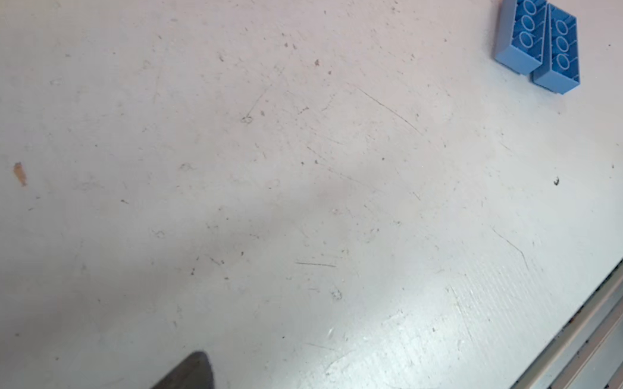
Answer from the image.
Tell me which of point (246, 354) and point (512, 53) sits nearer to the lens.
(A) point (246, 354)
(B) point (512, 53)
A
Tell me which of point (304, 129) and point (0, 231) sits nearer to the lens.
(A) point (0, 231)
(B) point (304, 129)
A
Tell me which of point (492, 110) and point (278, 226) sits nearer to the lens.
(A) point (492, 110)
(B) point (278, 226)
B
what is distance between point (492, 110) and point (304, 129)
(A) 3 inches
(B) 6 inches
B
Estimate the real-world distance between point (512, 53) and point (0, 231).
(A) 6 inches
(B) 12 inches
B
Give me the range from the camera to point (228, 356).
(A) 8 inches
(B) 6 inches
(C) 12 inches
A
